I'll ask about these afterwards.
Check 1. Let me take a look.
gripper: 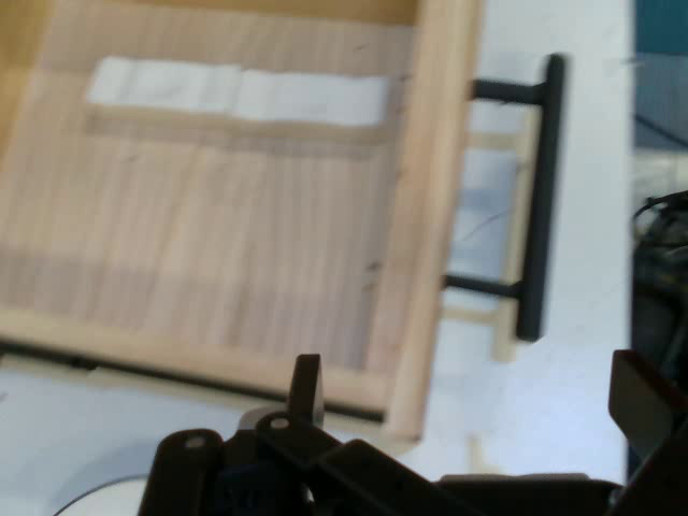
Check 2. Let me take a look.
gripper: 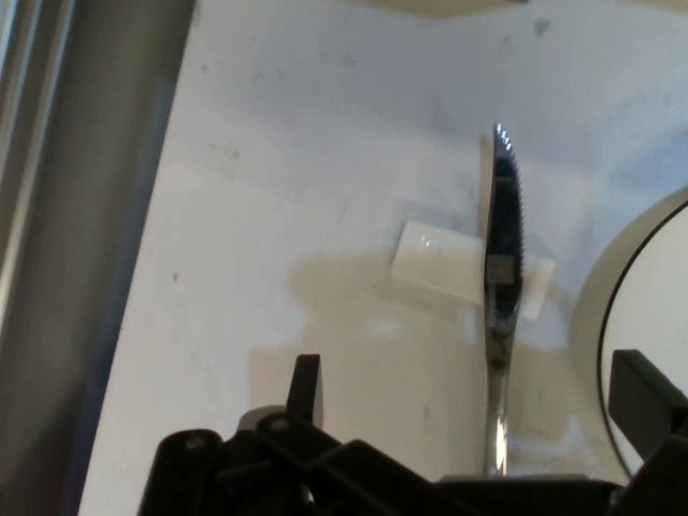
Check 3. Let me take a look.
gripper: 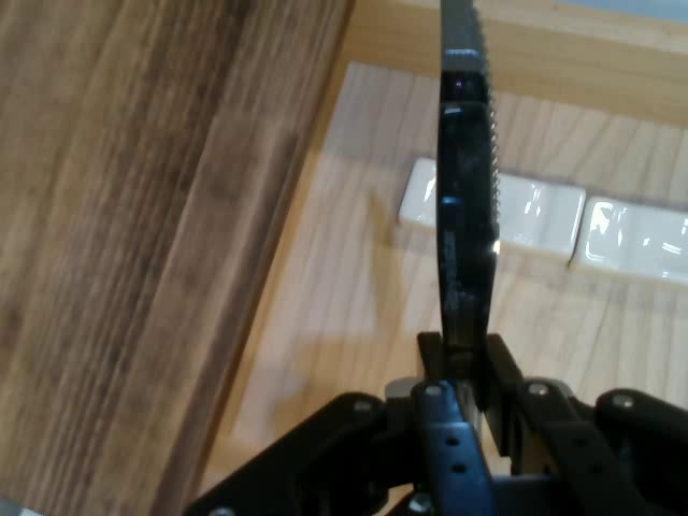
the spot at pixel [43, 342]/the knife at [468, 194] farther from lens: spot at pixel [43, 342]
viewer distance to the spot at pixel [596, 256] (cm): 37.5
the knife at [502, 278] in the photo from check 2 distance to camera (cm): 30.9
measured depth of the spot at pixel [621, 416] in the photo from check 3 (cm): 13.1
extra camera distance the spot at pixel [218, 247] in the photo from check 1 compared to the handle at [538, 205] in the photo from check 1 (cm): 7.0
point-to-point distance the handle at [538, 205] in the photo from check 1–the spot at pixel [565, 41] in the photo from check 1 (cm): 17.5
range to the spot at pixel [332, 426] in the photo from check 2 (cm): 35.0
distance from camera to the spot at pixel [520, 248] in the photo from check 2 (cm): 30.8
